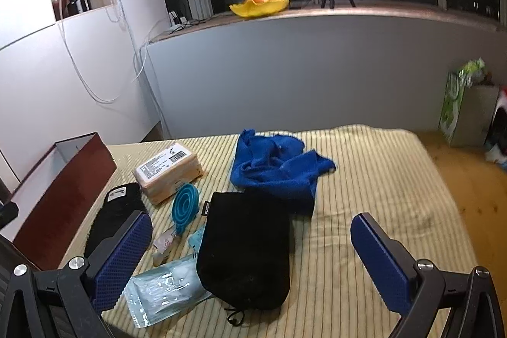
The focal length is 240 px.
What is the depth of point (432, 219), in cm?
23.4
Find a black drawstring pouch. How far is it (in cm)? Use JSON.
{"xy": [244, 254], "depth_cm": 22.7}
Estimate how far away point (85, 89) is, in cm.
56.5
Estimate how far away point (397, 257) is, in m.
0.067
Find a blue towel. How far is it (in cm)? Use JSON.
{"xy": [284, 180], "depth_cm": 30.1}
